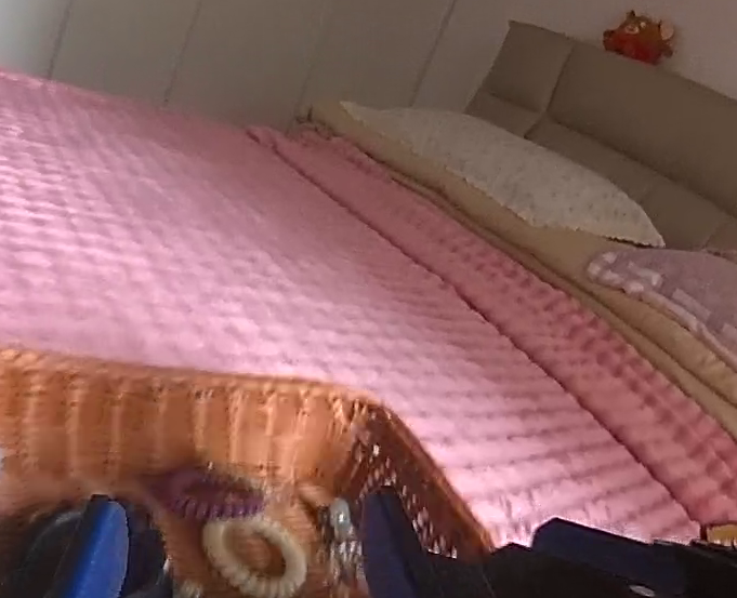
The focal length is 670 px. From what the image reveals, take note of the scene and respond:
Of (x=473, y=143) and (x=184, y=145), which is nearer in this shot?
(x=184, y=145)

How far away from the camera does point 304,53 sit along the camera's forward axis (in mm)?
2271

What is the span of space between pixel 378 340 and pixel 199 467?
0.356 metres

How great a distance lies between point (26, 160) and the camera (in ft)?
2.347

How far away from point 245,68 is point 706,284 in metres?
1.718

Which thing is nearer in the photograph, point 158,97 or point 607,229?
point 607,229

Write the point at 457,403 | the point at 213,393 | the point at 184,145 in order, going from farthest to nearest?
1. the point at 184,145
2. the point at 457,403
3. the point at 213,393

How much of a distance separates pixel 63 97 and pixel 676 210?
1377 millimetres

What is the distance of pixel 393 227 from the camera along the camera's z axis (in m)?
1.149

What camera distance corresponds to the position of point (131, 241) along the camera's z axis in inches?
24.56

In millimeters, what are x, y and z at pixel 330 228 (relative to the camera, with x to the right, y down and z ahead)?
(-56, -106, 1002)

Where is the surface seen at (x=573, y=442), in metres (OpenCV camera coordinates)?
(0.223, 0.149, 0.681)

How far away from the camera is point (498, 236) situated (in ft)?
4.015

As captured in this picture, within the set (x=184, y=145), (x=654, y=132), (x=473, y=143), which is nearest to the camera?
(x=184, y=145)

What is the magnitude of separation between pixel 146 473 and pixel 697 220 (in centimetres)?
148.0

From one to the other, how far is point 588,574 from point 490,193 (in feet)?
3.818

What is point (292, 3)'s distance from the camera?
7.053ft

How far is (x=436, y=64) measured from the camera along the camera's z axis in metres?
2.558

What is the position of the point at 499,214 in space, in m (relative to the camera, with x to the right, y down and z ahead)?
(0.249, -0.158, 1.233)

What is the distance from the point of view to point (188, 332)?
51.6cm

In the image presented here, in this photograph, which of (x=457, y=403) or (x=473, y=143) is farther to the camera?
(x=473, y=143)

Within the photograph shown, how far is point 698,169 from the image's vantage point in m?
1.503

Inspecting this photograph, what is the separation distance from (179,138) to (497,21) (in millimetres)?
1620
